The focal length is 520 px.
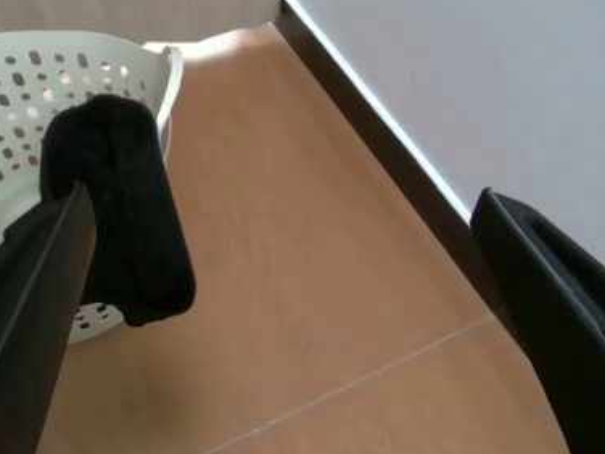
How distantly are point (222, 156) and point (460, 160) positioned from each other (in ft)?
1.45

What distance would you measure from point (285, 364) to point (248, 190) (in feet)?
1.12

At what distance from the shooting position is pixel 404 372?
2.710ft

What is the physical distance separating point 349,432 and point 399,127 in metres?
0.53

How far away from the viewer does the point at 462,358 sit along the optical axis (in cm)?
85.3

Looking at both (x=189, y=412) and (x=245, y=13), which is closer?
(x=189, y=412)

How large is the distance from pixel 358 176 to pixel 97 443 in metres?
0.66

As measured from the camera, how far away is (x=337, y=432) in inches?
30.06

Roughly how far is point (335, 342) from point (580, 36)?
0.52 m

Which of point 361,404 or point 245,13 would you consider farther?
point 245,13

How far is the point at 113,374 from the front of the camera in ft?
2.50

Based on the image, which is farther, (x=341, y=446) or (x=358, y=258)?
(x=358, y=258)

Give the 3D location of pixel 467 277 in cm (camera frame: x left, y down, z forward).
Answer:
(-28.4, 8.9, 93.3)

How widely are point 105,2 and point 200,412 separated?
0.76 meters

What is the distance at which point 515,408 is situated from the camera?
0.82m

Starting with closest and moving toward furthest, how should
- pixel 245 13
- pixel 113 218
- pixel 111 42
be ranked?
pixel 113 218
pixel 111 42
pixel 245 13

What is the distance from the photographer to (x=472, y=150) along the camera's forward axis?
82.8 cm

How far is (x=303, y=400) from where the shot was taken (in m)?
0.78

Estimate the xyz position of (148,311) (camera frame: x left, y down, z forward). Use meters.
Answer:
(0.149, 0.082, 0.493)

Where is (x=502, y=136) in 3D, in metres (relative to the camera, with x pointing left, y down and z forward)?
(-0.281, -0.128, 0.767)

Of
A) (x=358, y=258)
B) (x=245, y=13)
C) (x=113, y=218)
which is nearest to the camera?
(x=113, y=218)

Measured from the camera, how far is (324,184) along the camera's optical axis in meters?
1.01

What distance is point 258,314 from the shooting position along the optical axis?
2.778 feet
